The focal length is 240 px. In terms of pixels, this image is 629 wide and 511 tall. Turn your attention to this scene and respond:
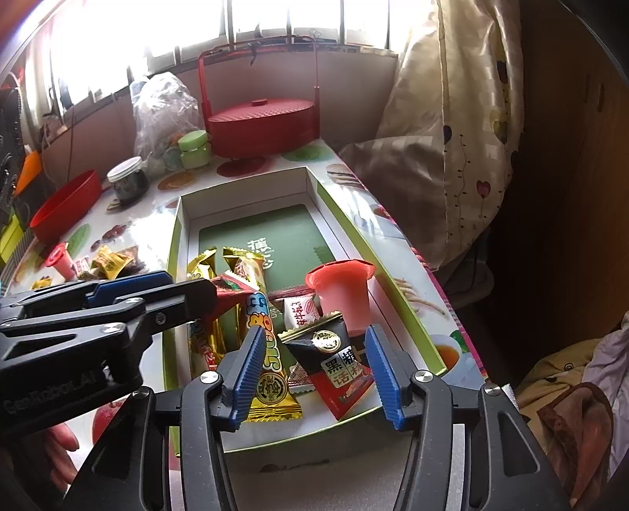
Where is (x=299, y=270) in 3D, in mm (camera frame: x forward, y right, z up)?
(201, -11, -2)

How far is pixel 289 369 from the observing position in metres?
0.14

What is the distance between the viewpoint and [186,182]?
336mm

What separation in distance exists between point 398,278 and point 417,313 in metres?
0.04

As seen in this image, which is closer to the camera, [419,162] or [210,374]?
[210,374]

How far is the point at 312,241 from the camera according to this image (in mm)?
224

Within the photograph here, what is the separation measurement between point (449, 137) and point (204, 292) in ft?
1.78

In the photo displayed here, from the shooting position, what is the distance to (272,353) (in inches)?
5.27

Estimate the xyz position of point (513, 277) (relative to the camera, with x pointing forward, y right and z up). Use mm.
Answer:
(569, 630, -30)

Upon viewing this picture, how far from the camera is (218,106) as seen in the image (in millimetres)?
458

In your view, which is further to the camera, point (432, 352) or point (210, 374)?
point (432, 352)

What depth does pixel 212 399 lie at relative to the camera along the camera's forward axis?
0.07 meters

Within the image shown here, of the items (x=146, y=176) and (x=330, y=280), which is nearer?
(x=330, y=280)

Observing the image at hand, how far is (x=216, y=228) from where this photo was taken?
0.24 meters

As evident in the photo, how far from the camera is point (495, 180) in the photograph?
1.333ft

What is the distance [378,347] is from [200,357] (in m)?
0.10

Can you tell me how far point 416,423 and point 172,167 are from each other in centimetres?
49.8

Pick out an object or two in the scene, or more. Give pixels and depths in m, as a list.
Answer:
- black-red pouch [334, 362]: 0.114 m
- pink jelly cup [340, 295]: 0.146 m
- green box [378, 271]: 0.160 m
